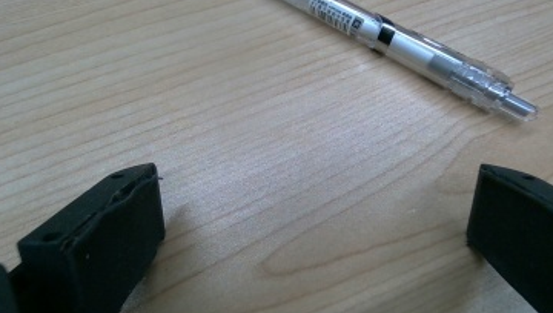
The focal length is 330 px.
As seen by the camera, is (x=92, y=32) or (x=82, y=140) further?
(x=92, y=32)

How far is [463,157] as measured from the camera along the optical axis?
4.28 inches

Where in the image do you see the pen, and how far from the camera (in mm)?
(387,40), 122 mm

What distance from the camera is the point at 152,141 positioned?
4.46 inches

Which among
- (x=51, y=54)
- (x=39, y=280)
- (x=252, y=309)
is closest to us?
(x=39, y=280)

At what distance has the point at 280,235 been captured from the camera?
9.8cm

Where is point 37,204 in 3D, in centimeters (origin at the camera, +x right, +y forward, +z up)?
(-7.4, 10.3, -1.5)

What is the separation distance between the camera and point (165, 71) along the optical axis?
127 millimetres

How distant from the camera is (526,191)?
2.70 inches

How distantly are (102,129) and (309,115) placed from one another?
0.072 metres

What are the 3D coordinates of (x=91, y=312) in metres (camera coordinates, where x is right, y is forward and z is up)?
(-0.034, 0.061, -0.028)

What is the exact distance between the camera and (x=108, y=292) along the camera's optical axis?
0.215ft

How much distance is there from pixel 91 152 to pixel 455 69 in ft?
0.416

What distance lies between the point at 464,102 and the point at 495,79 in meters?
0.012

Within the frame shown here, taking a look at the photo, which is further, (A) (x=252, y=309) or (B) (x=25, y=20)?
(B) (x=25, y=20)

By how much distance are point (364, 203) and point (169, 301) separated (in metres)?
0.062

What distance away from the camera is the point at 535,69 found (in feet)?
0.412

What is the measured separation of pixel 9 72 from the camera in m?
0.128
